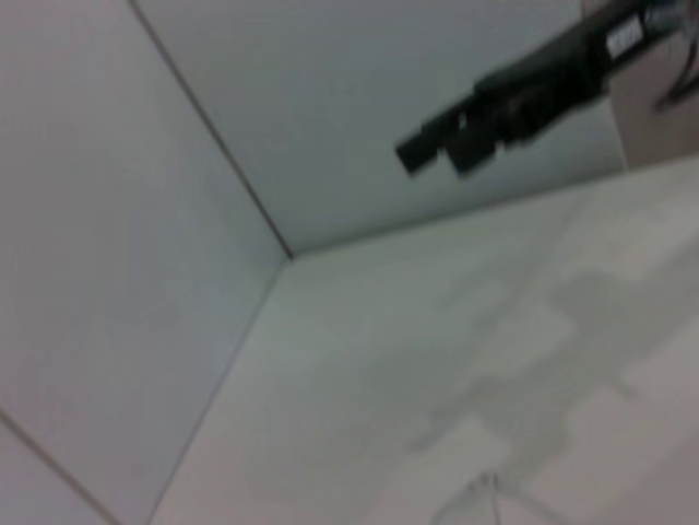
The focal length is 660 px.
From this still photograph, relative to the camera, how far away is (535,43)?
0.614 metres

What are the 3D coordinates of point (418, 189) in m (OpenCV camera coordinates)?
(0.083, -0.081, 0.718)

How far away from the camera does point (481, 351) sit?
0.527 metres

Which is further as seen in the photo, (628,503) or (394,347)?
(394,347)

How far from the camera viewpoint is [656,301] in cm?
49.0

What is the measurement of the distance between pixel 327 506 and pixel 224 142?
0.404 m

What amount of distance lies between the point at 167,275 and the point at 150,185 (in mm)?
83

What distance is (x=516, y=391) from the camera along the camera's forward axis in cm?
47.9

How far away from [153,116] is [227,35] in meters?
0.108

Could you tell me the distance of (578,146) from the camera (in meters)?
0.661

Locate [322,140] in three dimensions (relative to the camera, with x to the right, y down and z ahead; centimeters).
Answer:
(-2.1, -13.1, 70.0)

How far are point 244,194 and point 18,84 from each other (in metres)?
0.270

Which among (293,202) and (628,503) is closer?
(628,503)

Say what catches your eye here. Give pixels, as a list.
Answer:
- glasses (484, 488)

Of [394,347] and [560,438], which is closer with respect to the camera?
[560,438]

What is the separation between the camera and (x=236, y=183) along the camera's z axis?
2.375ft

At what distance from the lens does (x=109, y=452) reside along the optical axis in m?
0.521

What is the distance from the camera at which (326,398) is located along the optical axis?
56.2 centimetres
